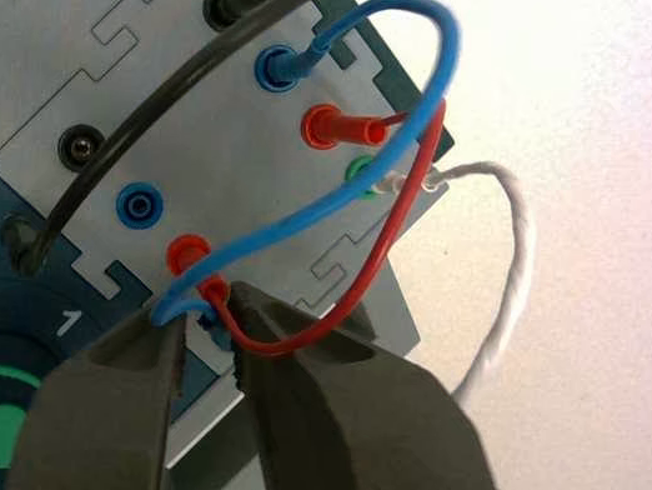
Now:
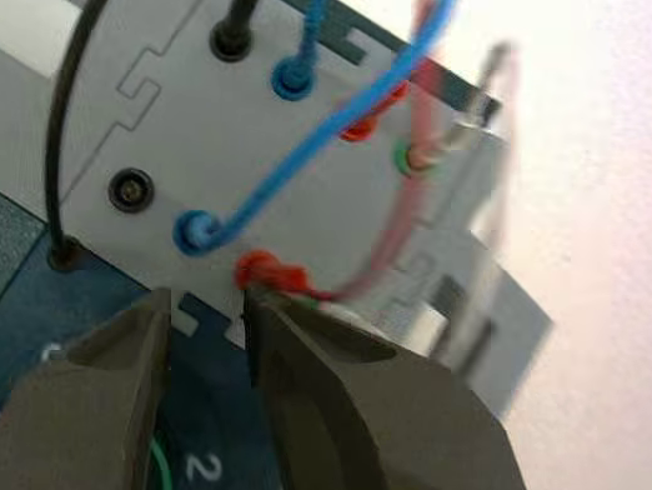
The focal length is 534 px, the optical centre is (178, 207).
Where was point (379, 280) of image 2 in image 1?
[294, 281]
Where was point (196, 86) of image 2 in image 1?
[177, 50]
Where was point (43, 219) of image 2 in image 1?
out of view
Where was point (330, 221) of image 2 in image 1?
[268, 220]
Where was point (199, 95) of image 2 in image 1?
[177, 61]
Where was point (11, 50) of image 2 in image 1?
out of view
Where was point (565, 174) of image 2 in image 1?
[474, 180]
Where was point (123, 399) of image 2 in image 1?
on the gripper
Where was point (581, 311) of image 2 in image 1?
[437, 296]
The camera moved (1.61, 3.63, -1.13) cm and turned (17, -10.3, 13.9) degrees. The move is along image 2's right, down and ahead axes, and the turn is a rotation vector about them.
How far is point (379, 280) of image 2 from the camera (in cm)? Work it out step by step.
Same point in image 1: (294, 281)
Lens distortion: small
With the camera's turn undone = (294, 281) rotated by (-17, 10.3, -13.9) degrees = (453, 415)
Parallax in y = 415 − 280 = 135 px
Pixels from centre = 415 − 207 = 208 px
Depth = (focal length × move down − pixels from centre × move ahead) ÷ parallax = (534 × 3.63 − 208 × (-1.13)) ÷ 135 = (1938.42 − (-235.04)) ÷ 135 = 2173.46 ÷ 135 = 16.1 cm
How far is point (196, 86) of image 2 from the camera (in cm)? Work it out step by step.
Same point in image 1: (177, 50)
Lens distortion: small
With the camera's turn undone = (177, 50) rotated by (-17, 10.3, -13.9) degrees = (254, 204)
Parallax in y = 204 − 86 = 118 px
Pixels from centre = 204 − 207 = -3 px
Depth = (focal length × move down − pixels from centre × move ahead) ÷ parallax = (534 × 3.63 − (-3) × (-1.13)) ÷ 118 = (1938.42 − 3.39) ÷ 118 = 1935.03 ÷ 118 = 16.4 cm
